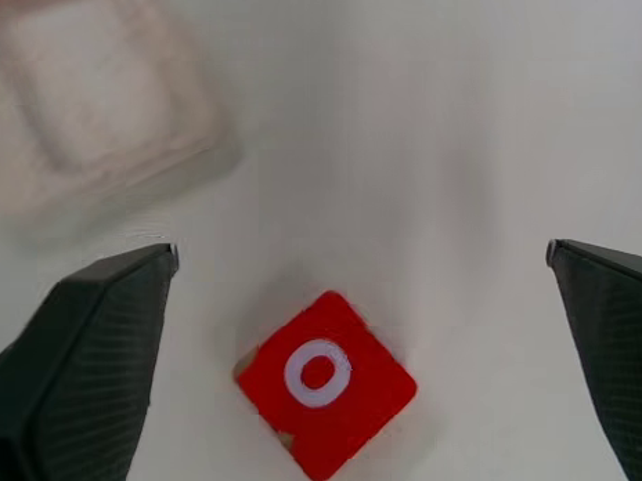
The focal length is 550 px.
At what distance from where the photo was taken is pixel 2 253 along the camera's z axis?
0.445ft

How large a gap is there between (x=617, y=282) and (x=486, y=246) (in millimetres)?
68

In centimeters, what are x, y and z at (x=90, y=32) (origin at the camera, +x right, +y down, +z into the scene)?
(-6.8, -6.1, 15.9)

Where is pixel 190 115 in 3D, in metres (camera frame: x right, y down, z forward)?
(-0.037, -0.035, 0.153)

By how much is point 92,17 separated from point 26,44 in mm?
20

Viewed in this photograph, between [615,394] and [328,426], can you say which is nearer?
[615,394]

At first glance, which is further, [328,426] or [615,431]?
[328,426]

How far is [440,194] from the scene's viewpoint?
151mm

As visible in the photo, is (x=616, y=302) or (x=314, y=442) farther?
(x=314, y=442)

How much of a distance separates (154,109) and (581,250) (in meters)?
0.116

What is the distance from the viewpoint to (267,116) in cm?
15.2

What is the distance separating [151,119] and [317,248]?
0.059 meters

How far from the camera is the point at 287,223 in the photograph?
0.144 metres

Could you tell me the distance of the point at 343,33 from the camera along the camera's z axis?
164 millimetres

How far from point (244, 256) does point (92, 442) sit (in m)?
0.074

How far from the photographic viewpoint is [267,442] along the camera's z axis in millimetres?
123

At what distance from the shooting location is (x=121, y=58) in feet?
0.517

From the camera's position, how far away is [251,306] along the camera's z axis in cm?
13.5

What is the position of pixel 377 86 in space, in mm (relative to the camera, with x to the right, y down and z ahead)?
(17, -46, 159)

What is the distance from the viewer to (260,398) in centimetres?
12.6

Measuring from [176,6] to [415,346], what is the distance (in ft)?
0.395
